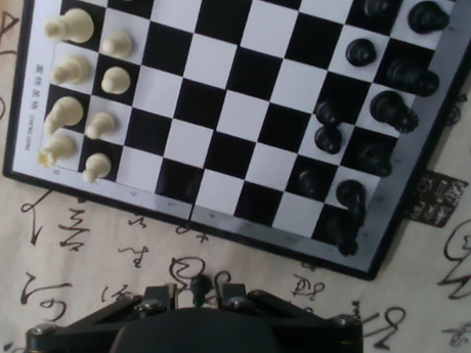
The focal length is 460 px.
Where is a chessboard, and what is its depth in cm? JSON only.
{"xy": [230, 106], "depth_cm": 23.9}
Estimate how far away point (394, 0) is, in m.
0.216
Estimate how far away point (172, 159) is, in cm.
25.2
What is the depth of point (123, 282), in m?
0.297
